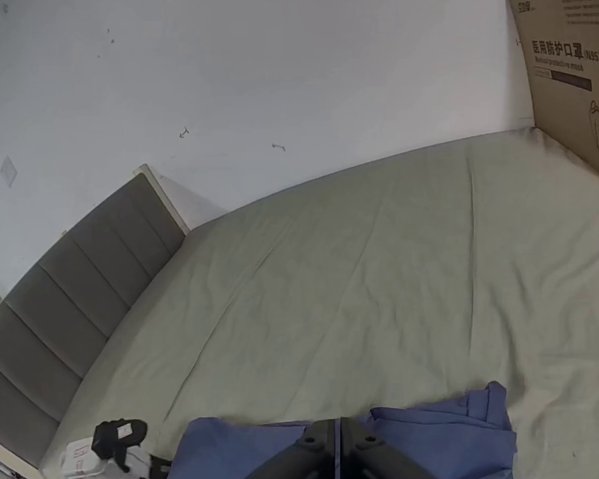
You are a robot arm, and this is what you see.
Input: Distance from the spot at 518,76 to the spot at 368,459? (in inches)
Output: Roughly 46.9 inches in a straight line.
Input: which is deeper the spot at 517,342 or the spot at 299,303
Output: The spot at 299,303 is more distant.
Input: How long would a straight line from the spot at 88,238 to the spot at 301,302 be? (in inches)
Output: About 33.2 inches apart.
